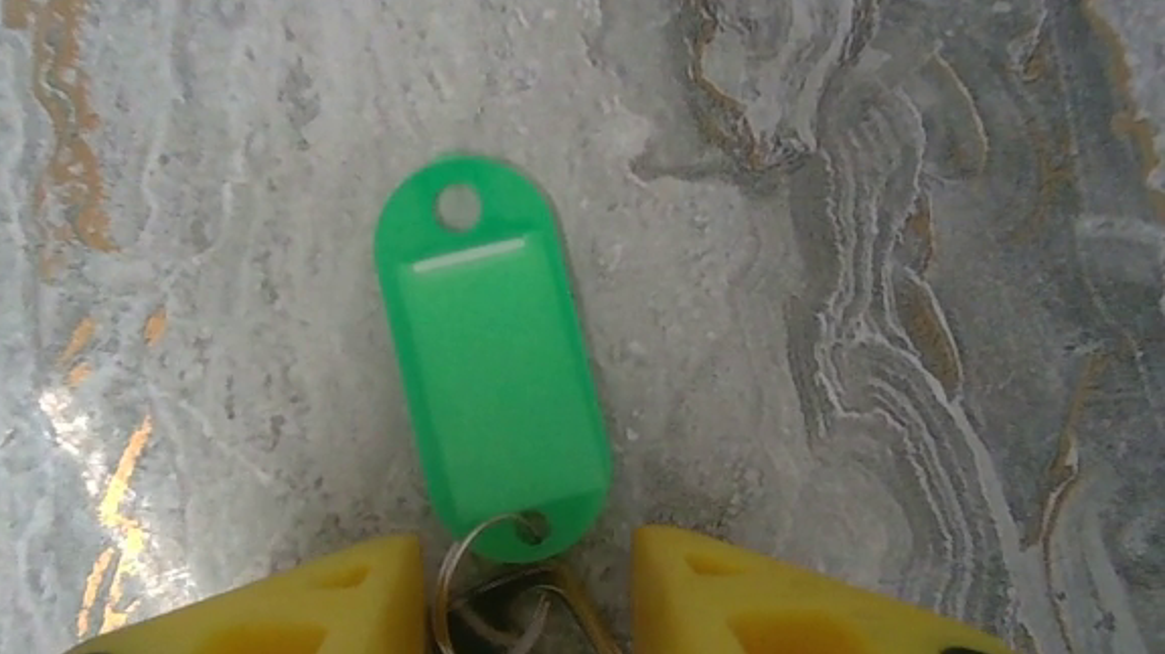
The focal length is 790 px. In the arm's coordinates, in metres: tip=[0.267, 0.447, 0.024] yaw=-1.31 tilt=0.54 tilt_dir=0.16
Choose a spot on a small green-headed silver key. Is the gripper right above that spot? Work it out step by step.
Small green-headed silver key: pixel (487, 371)
Spot straight below the gripper: (528, 569)
Gap right in the image ≈ -0.004 m
Gap up in the image ≈ 0.024 m
Image right, in the arm's axes = (cos(yaw), sin(yaw)) = (cos(-1.31), sin(-1.31)) = (0.258, -0.966)
Image up, in the arm's axes = (-sin(yaw), cos(yaw)) = (0.966, 0.258)
Move = gap right × image right + gap up × image up = -0.004 × (0.258, -0.966) + 0.024 × (0.966, 0.258) = (0.022, 0.010) m
Target = tip + move = (0.267, 0.447) + (0.022, 0.010) = (0.289, 0.457) m
Length of the move = √(0.022² + 0.010²) = 0.024 m
Lined up (within 0.02 m)? 0.024 ≥ 0.02, so no
